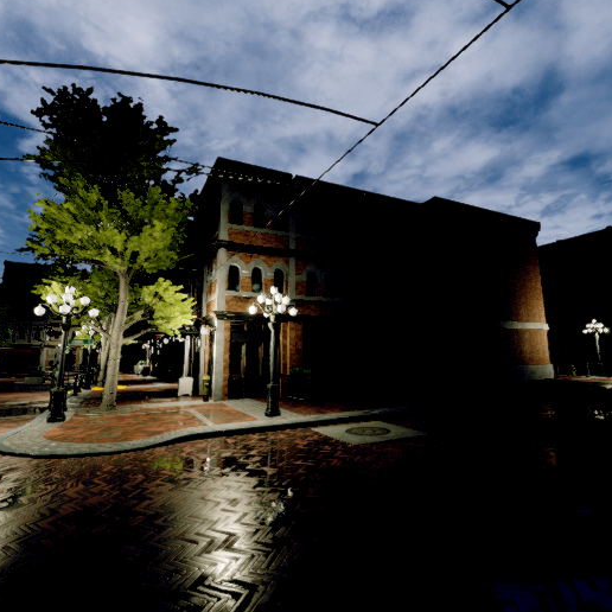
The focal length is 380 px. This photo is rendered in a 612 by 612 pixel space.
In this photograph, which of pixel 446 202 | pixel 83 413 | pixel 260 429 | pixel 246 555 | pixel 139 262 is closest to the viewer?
pixel 246 555

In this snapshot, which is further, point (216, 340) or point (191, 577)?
point (216, 340)

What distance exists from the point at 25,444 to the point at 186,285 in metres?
19.4

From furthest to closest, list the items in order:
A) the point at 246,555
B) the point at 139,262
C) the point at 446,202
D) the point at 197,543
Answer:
the point at 446,202
the point at 139,262
the point at 197,543
the point at 246,555

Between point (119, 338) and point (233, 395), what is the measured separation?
467cm

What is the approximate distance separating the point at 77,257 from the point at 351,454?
11.9 m

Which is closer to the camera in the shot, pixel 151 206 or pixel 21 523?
pixel 21 523

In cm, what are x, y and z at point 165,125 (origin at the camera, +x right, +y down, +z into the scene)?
(-820, -1062, 2232)

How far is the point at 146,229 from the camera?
1262cm

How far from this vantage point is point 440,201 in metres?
21.0

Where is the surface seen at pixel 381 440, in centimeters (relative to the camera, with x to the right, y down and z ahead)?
(160, 283, 808)

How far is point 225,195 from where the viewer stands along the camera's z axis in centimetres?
1570

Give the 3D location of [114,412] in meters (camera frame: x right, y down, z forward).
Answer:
(-5.90, 3.26, 12.33)

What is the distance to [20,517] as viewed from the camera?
481cm

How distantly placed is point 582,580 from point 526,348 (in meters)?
23.0

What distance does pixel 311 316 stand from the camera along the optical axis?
16.7 meters

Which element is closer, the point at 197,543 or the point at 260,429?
the point at 197,543

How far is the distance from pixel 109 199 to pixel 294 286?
7698 millimetres

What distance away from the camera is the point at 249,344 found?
51.7 ft

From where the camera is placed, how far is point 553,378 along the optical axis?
2281cm

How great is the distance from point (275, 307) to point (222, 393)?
5.57m

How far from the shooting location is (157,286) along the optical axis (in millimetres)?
12603

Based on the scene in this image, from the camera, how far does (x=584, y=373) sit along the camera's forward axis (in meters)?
30.7
